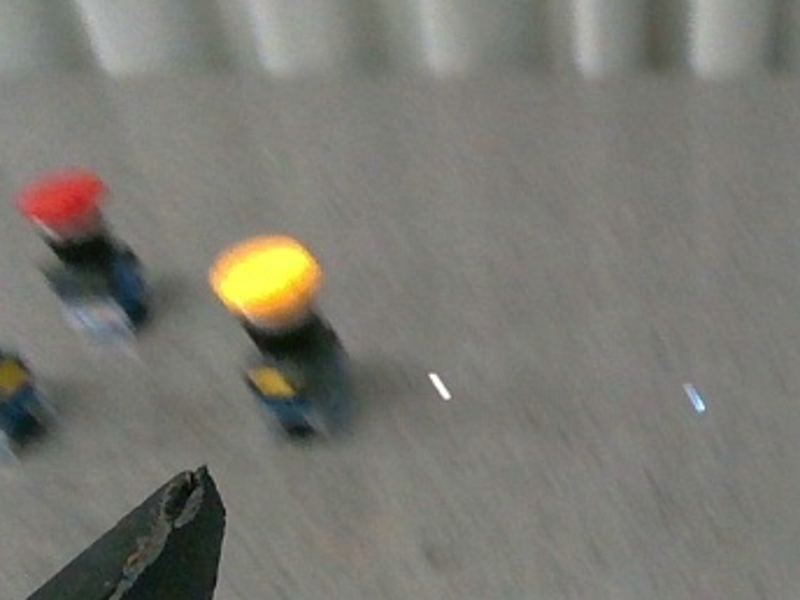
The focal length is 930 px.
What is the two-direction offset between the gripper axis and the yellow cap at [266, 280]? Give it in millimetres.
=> Left 94 mm; down 103 mm
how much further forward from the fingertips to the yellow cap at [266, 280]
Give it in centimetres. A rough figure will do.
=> About 23 cm
